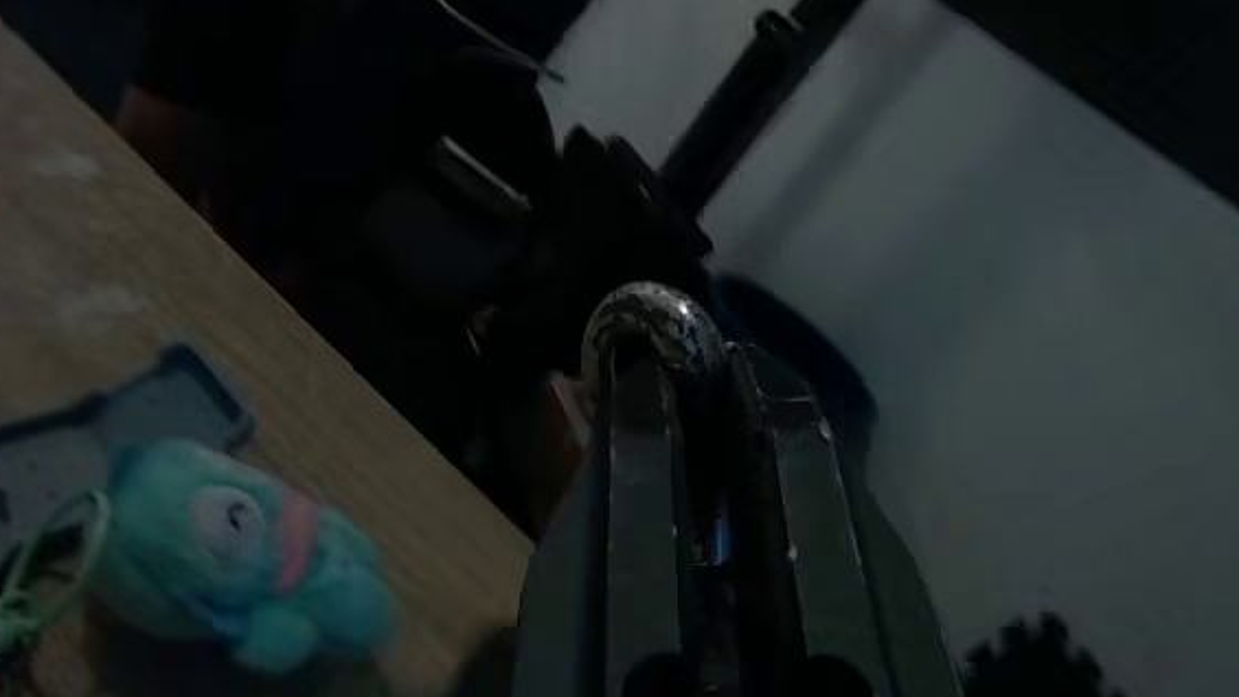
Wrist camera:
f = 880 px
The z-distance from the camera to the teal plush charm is 25.9cm.
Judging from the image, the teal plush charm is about 9.3cm long.
